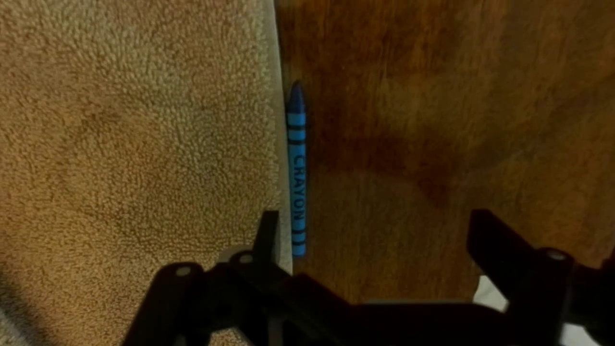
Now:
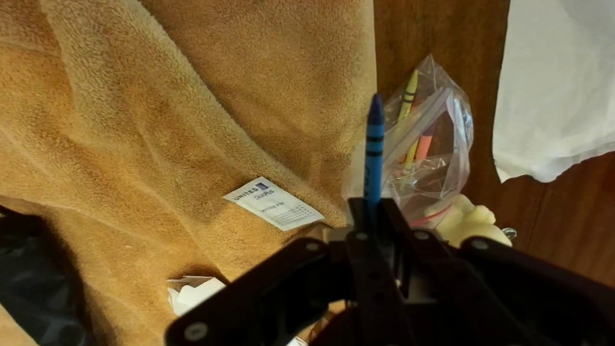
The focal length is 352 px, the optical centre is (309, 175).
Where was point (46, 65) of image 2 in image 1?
out of view
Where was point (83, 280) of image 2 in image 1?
out of view
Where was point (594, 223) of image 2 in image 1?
out of view
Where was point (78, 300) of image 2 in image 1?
out of view
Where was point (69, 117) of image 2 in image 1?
out of view
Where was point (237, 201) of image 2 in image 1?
out of view
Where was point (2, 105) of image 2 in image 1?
out of view
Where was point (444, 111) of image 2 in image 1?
out of view
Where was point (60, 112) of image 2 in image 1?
out of view
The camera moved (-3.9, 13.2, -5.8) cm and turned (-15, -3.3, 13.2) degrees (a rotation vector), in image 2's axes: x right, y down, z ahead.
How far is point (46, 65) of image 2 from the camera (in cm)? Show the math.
Match in image 1: out of view, so can't triangulate
Depth by eye ≈ 24.6 cm
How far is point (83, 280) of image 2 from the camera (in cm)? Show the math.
Match in image 1: out of view, so can't triangulate
Depth by eye ≈ 38.3 cm
